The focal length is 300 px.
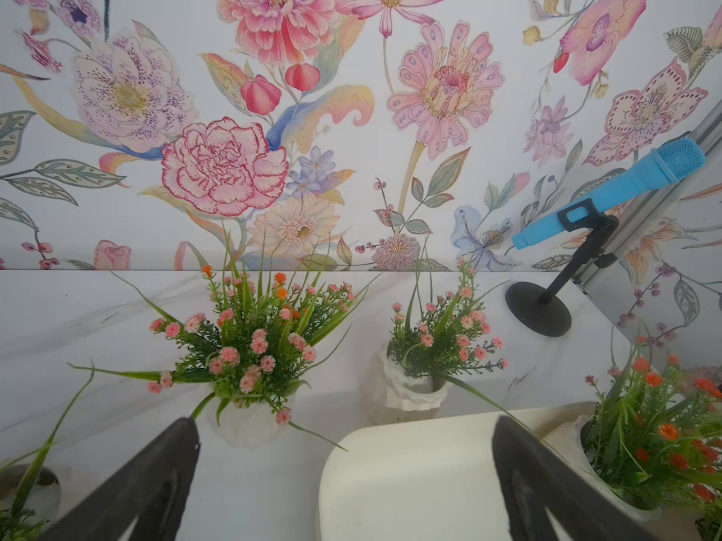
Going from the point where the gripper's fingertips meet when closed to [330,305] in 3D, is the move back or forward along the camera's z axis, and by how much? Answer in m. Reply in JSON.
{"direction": "forward", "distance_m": 0.200}

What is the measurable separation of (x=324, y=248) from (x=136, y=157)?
0.907ft

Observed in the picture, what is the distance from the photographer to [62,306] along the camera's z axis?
1.200 feet

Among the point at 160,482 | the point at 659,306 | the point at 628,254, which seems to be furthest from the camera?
the point at 628,254

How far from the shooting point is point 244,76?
0.327 metres

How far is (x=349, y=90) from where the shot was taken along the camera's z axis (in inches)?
14.23

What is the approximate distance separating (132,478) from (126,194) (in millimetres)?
421

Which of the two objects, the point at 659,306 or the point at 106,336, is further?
the point at 659,306

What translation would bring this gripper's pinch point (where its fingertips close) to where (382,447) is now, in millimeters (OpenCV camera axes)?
(25, 112, 202)

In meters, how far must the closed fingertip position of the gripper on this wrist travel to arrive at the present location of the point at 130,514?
0.056

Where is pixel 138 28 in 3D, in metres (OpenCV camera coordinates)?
(-0.218, -0.222, 0.280)

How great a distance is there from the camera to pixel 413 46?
0.347m

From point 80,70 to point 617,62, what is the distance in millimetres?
645

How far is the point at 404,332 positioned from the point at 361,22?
30.9 centimetres

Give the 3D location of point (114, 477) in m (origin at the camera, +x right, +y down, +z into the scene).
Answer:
(-0.057, 0.045, 0.068)

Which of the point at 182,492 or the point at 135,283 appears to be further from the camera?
the point at 135,283

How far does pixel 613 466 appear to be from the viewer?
0.925ft

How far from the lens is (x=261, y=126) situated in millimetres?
363

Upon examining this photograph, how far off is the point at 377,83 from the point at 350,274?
0.904 ft

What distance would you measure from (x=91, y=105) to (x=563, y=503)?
466 millimetres

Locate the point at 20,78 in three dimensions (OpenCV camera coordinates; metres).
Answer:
(-0.340, -0.180, 0.281)

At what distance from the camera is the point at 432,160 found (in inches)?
17.61

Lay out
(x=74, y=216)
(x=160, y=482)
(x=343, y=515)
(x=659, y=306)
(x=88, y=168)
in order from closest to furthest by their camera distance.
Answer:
1. (x=160, y=482)
2. (x=343, y=515)
3. (x=88, y=168)
4. (x=74, y=216)
5. (x=659, y=306)

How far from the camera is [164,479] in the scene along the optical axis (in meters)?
0.078

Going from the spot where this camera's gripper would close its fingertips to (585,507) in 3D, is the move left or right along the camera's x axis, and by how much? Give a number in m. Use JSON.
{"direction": "right", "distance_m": 0.050}

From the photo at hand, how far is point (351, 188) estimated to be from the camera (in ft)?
1.464
